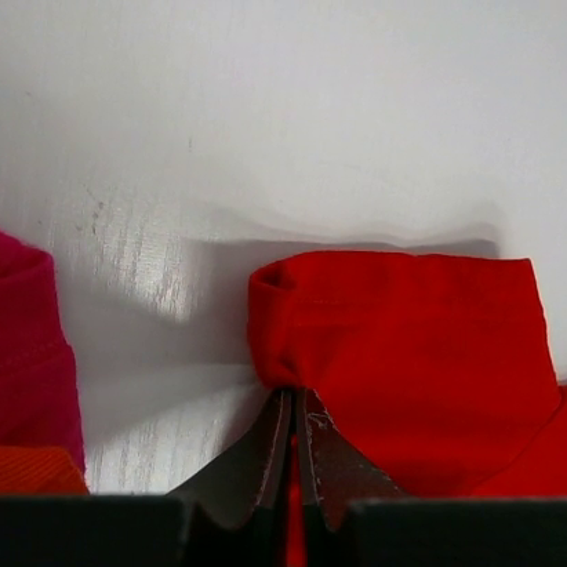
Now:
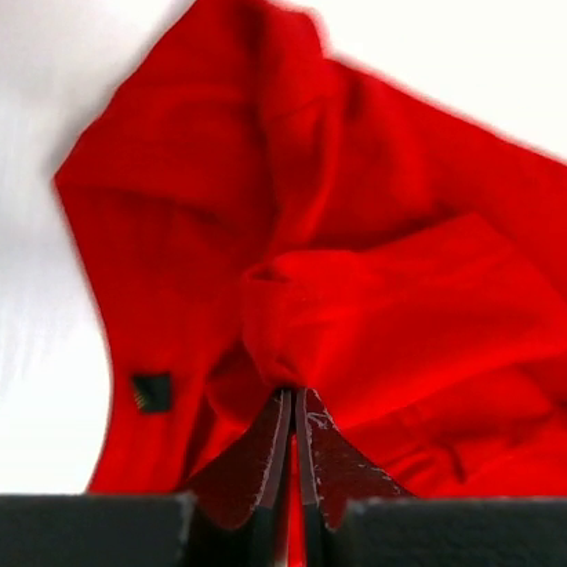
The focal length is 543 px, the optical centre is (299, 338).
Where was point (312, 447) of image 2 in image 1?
on the gripper
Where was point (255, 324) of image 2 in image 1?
moved
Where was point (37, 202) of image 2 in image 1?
out of view
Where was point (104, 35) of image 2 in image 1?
out of view
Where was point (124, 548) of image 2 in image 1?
on the gripper
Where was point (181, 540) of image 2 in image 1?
on the gripper
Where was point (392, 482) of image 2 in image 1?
on the gripper
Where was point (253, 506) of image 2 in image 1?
on the gripper
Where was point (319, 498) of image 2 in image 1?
on the gripper
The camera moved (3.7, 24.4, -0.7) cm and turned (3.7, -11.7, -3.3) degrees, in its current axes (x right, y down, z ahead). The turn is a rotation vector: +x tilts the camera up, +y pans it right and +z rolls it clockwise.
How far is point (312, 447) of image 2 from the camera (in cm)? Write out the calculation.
In image 1: it moves with the camera, so can't triangulate
Depth by eye ~ 9.9 cm
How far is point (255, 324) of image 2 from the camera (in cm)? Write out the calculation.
In image 1: it moved, so can't triangulate
Depth by eye ~ 16.6 cm
